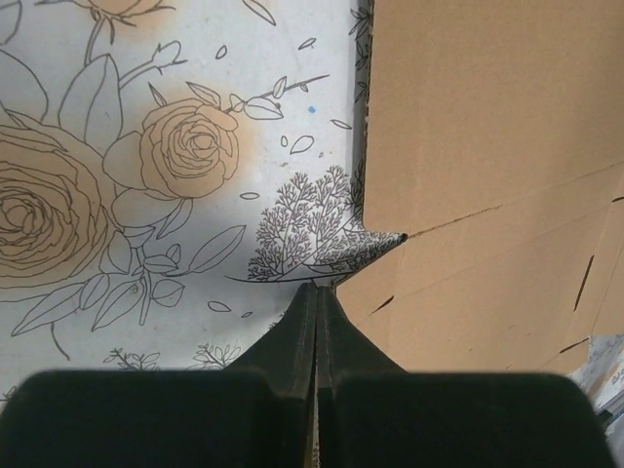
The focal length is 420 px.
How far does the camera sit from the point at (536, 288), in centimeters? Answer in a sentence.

The distance from the camera to the point at (536, 288) is 26.3 centimeters.

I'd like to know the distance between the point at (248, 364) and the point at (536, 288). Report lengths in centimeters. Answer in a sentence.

The vector from the point at (248, 364) to the point at (536, 288) has a length of 24.0 centimeters.

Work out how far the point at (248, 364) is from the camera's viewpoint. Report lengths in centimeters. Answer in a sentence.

Relative to the camera, the point at (248, 364) sits at a depth of 8.1 centimeters.

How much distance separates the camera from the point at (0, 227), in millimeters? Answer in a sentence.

Seen from the camera, the point at (0, 227) lies at a depth of 93 millimeters.

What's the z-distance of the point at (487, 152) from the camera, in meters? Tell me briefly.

The depth of the point at (487, 152) is 0.178 meters.

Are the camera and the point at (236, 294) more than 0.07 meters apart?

Yes.

